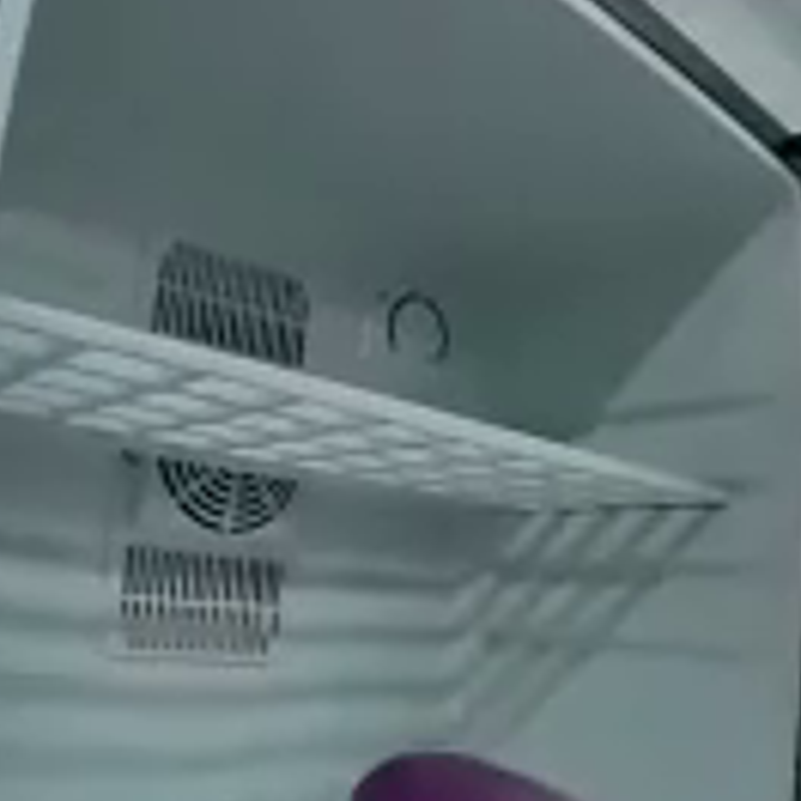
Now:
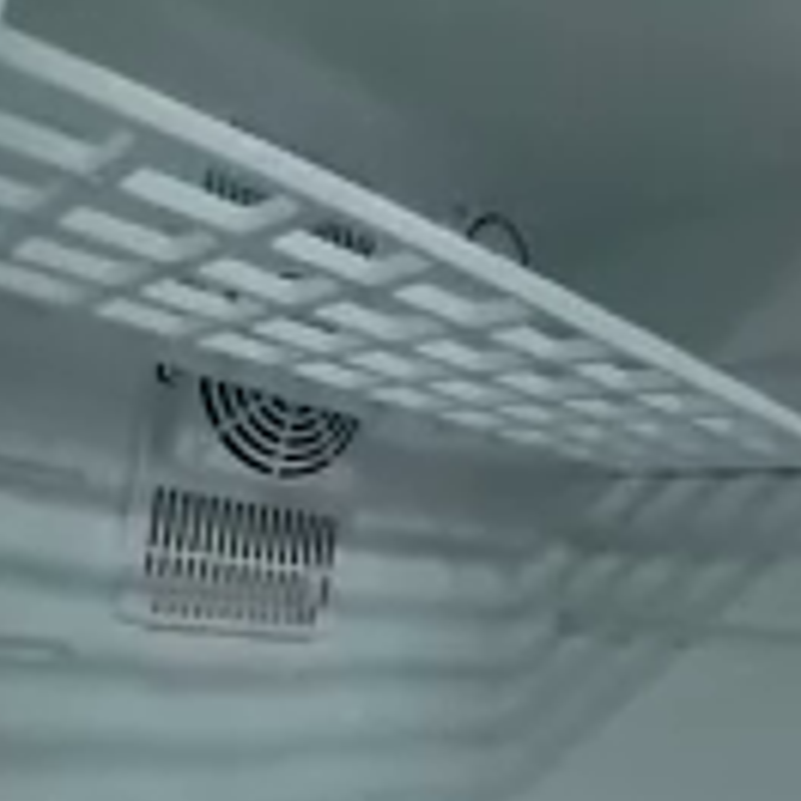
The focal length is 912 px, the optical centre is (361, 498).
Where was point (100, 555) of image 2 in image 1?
[84, 603]
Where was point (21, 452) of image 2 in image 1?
[14, 525]
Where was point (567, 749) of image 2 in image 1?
[497, 751]
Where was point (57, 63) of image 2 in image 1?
[15, 307]
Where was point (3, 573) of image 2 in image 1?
[9, 622]
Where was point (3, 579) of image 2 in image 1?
[9, 627]
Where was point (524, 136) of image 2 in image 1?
[429, 232]
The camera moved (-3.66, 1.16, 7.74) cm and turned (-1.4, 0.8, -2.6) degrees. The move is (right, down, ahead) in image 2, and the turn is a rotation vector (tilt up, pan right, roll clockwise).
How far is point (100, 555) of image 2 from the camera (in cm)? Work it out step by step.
In image 1: (84, 603)
Lens distortion: small
Corrected for the turn = (84, 603) rotated by (1.4, -0.8, 2.6) degrees = (67, 568)
Shift in x = 67 - 100 = -33 px
Pixels from centre = 67 - 361 = -294 px
Depth = (focal length * move right - pixels from centre * move ahead) / shift = (912 * (-3.66) - (-294) * 7.74) / (-33) = (-3337.92 - (-2275.56)) / (-33) = -1062.36 / (-33) = 32.2 cm
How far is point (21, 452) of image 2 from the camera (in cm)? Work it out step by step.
In image 1: (14, 525)
Lens distortion: too large to triangulate
Depth ≈ 29.6 cm
